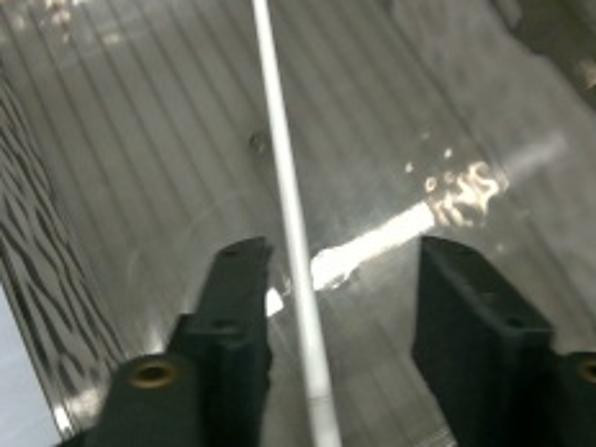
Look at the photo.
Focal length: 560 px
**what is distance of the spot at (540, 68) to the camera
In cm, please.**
Approximately 16.4 centimeters.

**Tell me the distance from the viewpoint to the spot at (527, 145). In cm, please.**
Approximately 19.1 centimeters.

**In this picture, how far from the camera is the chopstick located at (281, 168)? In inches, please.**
Approximately 8.0 inches.

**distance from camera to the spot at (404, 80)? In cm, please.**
Approximately 21.8 centimeters.

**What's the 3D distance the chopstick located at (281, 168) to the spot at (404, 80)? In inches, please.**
Approximately 2.4 inches.

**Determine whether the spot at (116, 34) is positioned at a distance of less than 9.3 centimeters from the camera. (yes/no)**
No.

